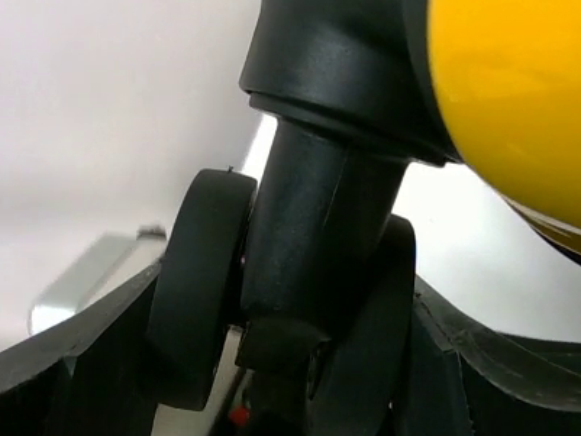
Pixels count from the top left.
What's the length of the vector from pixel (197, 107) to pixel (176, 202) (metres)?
about 0.122 metres

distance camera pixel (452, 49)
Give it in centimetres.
about 7.6 centimetres

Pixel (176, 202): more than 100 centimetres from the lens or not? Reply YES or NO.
NO

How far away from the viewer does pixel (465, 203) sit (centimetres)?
about 34.8 centimetres

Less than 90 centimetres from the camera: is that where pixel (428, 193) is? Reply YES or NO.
YES

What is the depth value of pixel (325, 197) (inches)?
about 4.0 inches

